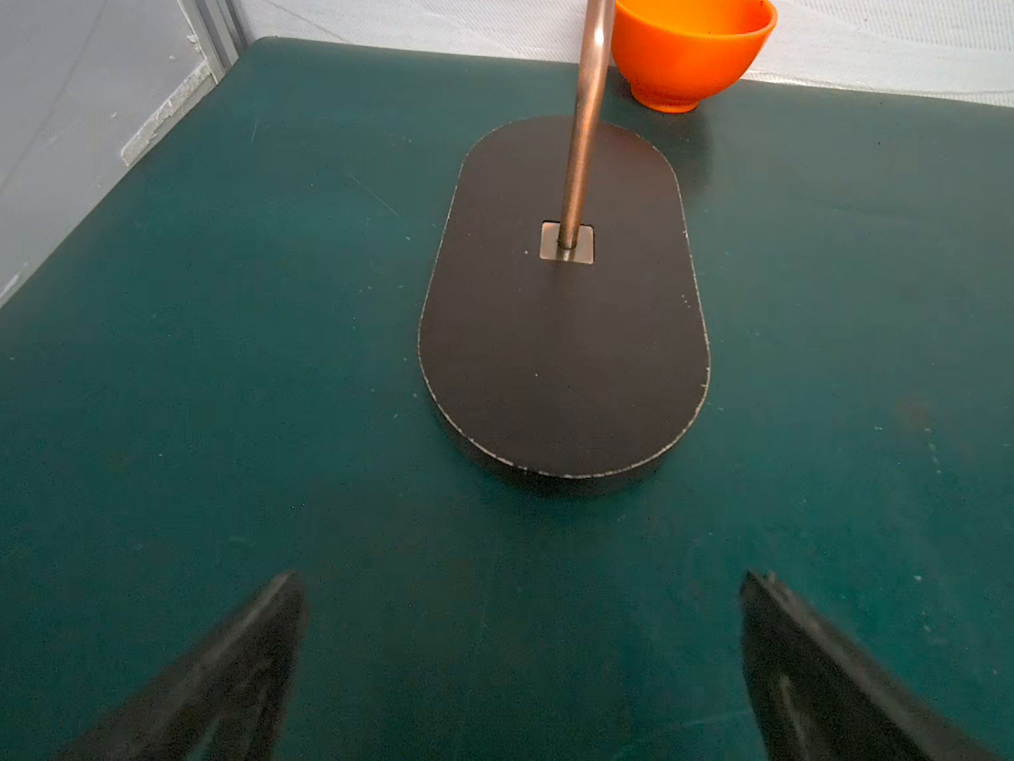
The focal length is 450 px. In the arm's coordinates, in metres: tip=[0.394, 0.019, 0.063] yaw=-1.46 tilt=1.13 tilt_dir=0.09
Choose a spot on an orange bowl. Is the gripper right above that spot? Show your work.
Orange bowl: at (691, 37)
Where the gripper would land: (518, 637)
Offset right in the image ≈ 0.098 m
Offset up in the image ≈ 0.279 m
Image right, in the arm's axes = (cos(yaw), sin(yaw)) = (cos(-1.46), sin(-1.46)) = (0.111, -0.994)
Image up, in the arm's axes = (-sin(yaw), cos(yaw)) = (0.994, 0.111)
Move = offset right × image right + offset up × image up = 0.098 × (0.111, -0.994) + 0.279 × (0.994, 0.111) = (0.288, -0.066) m
Goal = tip + move = (0.394, 0.019) + (0.288, -0.066) = (0.682, -0.047) m
Length of the move = √(0.288² + (-0.066)²) = 0.295 m
Lined up (within 0.02 m)? 0.295 ≥ 0.02, so no
